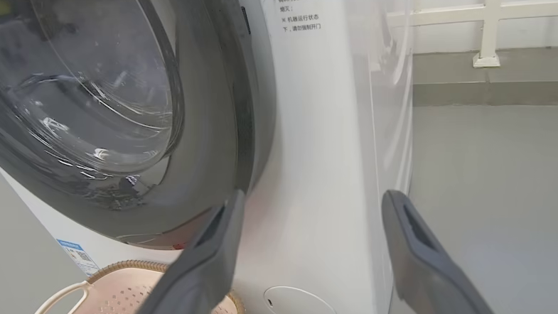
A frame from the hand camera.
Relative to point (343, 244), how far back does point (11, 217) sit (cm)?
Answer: 60.6 centimeters
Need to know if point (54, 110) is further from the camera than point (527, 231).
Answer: nope
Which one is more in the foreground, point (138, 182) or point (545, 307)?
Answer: point (138, 182)
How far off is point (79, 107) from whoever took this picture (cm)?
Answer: 43.2 centimeters
